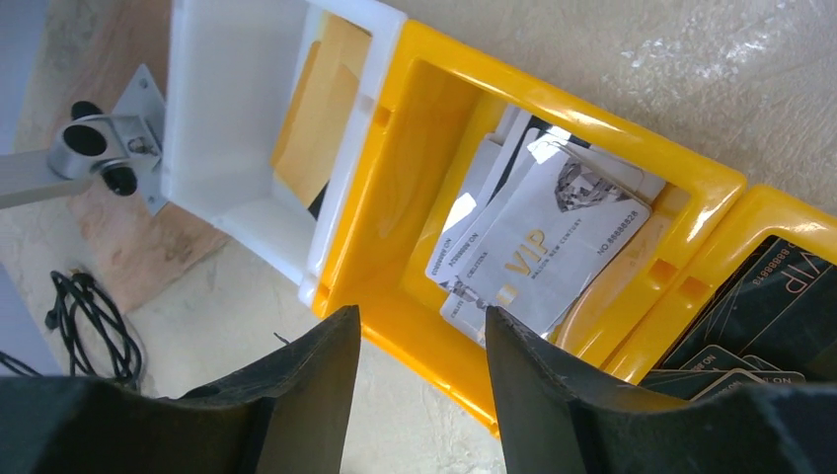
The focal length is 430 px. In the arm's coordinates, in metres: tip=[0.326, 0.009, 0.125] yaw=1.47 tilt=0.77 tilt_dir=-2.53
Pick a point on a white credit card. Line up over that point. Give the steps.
White credit card: pixel (568, 219)
Spot straight below the gripper: (508, 260)
Error right in the picture ≈ 0.028 m
Error up in the picture ≈ 0.024 m
Picture right, in the arm's axes = (cos(yaw), sin(yaw)) = (cos(1.47), sin(1.47)) = (0.101, 0.995)
Picture up, in the arm's axes = (-sin(yaw), cos(yaw)) = (-0.995, 0.101)
Move = error right × picture right + error up × picture up = 0.028 × (0.101, 0.995) + 0.024 × (-0.995, 0.101) = (-0.021, 0.030) m
Goal = tip + move = (0.326, 0.009) + (-0.021, 0.030) = (0.305, 0.039) m
Distance to move = √((-0.021)² + 0.030²) = 0.037 m
Lined up to begin with (within 0.02 m)? 0.037 ≥ 0.02, so no
